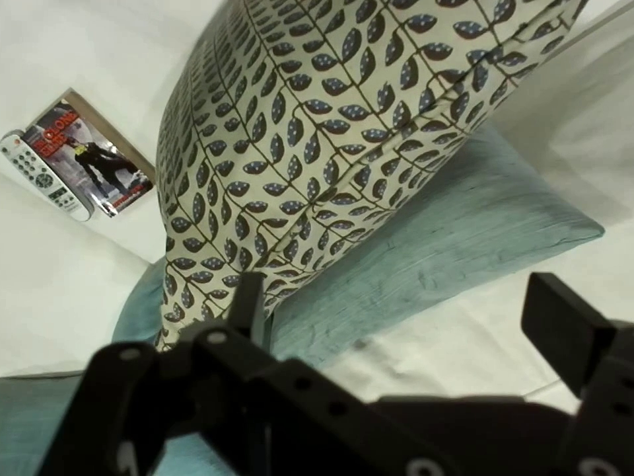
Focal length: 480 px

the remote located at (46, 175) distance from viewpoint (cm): 73.2
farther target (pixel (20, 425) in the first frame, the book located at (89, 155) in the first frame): pixel (20, 425) in the first frame
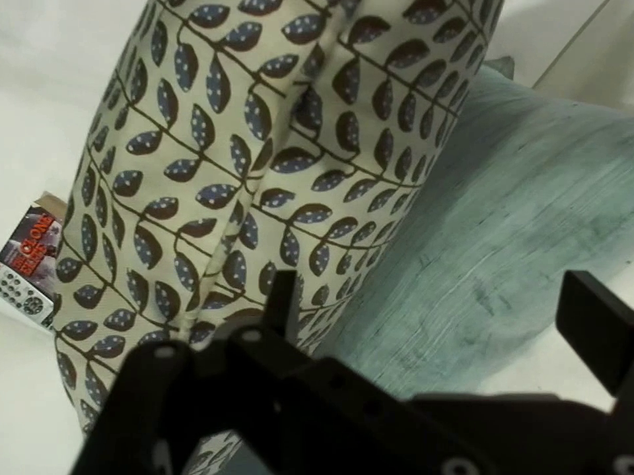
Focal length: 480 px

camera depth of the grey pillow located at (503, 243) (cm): 28.4
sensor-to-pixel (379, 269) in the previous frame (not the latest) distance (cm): 48.9
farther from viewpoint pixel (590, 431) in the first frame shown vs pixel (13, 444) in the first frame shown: pixel (13, 444) in the first frame shown
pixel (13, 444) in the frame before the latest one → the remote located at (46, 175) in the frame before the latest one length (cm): 63.5
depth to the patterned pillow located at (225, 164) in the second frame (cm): 22.5
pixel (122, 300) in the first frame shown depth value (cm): 91.6
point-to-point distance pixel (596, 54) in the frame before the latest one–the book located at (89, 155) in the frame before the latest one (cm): 69.3
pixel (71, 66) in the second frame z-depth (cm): 55.9
